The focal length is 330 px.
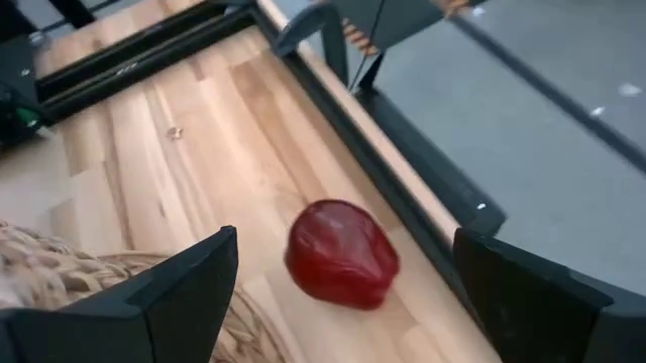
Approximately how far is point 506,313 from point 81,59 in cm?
55.9

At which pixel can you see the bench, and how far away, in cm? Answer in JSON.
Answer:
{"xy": [203, 151], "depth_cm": 37.5}

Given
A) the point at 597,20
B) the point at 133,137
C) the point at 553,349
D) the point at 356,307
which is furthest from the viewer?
the point at 597,20

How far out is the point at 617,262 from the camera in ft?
3.353

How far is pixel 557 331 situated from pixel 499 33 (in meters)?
1.821

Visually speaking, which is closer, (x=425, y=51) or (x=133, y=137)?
(x=133, y=137)

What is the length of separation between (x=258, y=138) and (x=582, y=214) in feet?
4.008

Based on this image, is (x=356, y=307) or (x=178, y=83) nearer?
(x=356, y=307)

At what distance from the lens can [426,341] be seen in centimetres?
25.7

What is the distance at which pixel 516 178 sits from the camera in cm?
119.3

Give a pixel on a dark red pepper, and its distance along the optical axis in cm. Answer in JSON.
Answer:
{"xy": [342, 253], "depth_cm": 22.5}

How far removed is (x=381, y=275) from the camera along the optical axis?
0.741ft

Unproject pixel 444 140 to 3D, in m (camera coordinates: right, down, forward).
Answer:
(0.496, -0.170, 1.302)

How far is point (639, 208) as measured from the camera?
42.85 inches

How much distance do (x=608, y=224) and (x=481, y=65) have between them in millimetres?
803

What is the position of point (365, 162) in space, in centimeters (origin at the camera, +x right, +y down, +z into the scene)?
(4.6, -2.1, 32.9)

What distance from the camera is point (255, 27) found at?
459mm

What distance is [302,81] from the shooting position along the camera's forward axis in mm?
392

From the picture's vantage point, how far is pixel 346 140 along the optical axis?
34.6 centimetres
